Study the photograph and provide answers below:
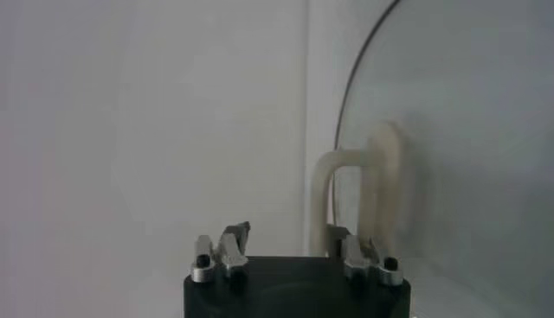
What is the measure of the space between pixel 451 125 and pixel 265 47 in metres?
0.33

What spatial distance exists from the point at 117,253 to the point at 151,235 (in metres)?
0.07

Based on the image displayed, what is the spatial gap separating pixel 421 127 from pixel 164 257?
45.9 cm

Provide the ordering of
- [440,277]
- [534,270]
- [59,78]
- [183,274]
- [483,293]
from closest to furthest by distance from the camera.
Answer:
[534,270]
[483,293]
[440,277]
[59,78]
[183,274]

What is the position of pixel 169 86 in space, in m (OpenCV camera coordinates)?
(-0.161, -0.108, 0.418)

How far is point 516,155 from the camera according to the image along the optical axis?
0.359 ft

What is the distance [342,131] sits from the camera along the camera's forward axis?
28.2cm

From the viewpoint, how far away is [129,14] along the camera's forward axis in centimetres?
38.9

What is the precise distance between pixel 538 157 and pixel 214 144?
397 millimetres

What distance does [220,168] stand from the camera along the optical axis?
45.7 cm

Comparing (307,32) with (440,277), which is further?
(307,32)

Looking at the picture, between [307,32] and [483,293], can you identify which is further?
[307,32]

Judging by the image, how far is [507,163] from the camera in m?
0.11

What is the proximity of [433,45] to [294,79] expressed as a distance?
0.973 feet

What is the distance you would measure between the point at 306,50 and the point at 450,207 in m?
0.33

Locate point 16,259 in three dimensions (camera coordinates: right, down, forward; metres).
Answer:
(-0.415, 0.158, 0.448)

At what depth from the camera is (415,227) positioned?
0.564 feet

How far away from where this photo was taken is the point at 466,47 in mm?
131

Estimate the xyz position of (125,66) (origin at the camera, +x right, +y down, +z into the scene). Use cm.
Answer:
(-21.9, -13.3, 40.4)

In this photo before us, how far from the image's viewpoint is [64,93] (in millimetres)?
401

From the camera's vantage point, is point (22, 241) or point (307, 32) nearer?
point (307, 32)

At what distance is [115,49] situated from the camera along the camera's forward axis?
39.7 cm

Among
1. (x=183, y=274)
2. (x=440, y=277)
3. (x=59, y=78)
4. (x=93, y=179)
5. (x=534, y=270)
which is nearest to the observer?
(x=534, y=270)
